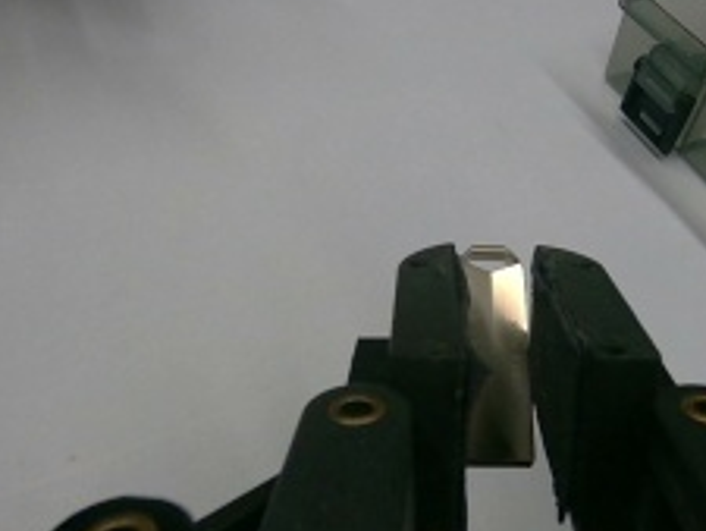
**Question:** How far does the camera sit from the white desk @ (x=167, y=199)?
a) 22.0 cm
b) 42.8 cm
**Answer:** a

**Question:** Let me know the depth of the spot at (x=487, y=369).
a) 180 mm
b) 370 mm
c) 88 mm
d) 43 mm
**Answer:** c

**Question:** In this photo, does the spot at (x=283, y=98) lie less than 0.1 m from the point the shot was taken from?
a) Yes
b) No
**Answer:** b

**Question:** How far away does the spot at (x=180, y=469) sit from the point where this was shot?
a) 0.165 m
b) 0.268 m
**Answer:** a

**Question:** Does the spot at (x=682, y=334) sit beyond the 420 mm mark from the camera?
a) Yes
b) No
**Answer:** b

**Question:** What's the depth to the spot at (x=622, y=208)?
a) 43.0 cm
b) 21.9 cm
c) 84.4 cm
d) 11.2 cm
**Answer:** b

